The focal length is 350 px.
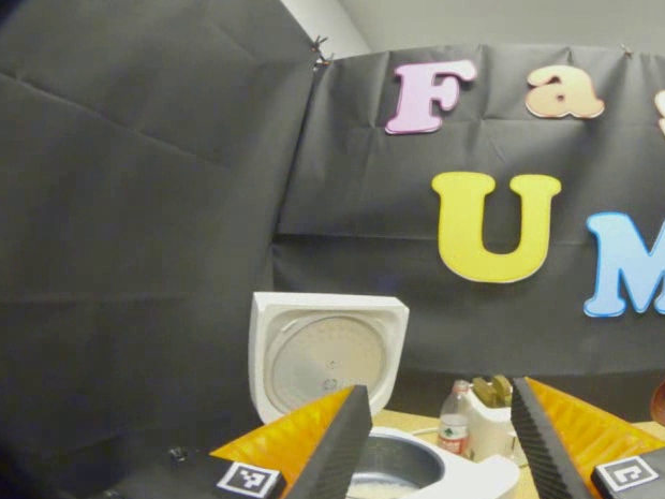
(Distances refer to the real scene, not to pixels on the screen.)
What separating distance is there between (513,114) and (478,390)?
0.904m

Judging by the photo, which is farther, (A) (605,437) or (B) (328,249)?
(B) (328,249)

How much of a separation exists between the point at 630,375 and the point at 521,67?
3.885 feet

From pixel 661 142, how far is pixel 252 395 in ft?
4.173

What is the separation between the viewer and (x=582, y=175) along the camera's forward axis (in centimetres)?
74.5

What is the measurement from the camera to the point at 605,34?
5.080 feet

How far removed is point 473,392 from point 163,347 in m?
0.755

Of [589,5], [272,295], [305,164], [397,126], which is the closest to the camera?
[272,295]

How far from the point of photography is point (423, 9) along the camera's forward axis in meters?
2.216

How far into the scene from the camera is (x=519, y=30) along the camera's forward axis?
2.016 metres

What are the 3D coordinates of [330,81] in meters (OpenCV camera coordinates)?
(-0.052, -0.777, 1.267)

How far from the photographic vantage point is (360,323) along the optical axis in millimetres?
513

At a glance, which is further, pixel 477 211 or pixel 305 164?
pixel 305 164

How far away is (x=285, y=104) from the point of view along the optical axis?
1158 millimetres

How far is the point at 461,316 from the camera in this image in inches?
33.30

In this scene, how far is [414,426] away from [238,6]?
1506mm

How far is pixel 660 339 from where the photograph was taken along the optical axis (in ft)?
1.821

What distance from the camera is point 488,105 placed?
91.8 centimetres

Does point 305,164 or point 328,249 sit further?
point 305,164

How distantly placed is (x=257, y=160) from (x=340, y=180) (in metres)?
0.285

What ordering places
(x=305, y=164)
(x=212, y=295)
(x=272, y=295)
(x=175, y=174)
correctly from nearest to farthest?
(x=272, y=295), (x=175, y=174), (x=212, y=295), (x=305, y=164)

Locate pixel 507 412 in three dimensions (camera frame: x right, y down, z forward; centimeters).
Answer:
(30.0, 35.9, 51.4)

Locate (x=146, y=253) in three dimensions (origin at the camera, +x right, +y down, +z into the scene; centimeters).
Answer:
(-46.0, 1.7, 74.4)
